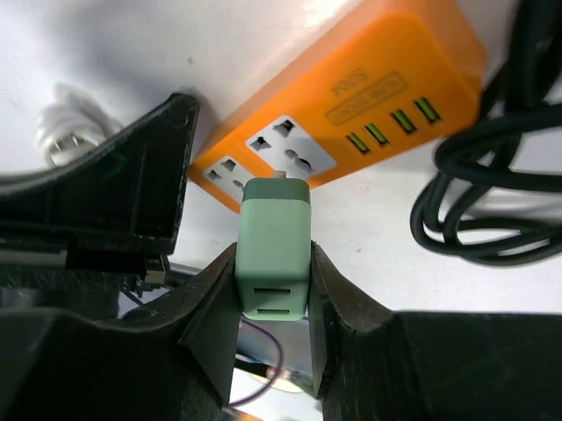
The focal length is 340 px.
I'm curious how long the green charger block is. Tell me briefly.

The estimated length of the green charger block is 55 mm.

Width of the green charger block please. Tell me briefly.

The green charger block measures 26 mm across.

